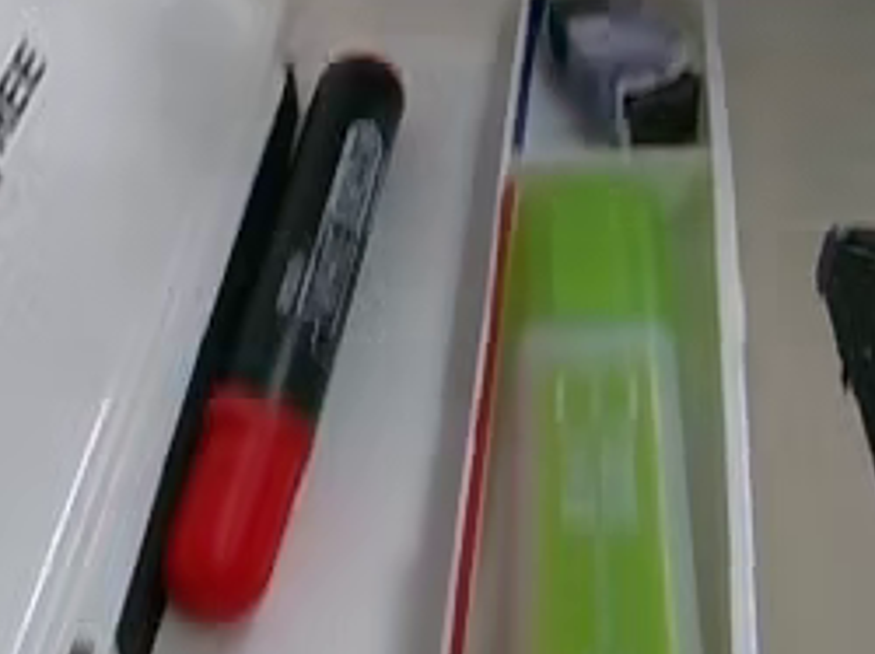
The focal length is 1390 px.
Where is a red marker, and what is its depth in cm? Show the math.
Position in the image: (260, 417)
Endpoints: (243, 326), (334, 352)
Size in pixels = sqrt((334 - 243)**2 + (352 - 326)**2) = 95 px
Actual size ~ 1.6 cm
Depth = focal length * actual size / size in pixels = 1390 * 1.6 / 95 = 23.4 cm
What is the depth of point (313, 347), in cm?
22.7
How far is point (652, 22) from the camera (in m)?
0.283
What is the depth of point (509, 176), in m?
0.253
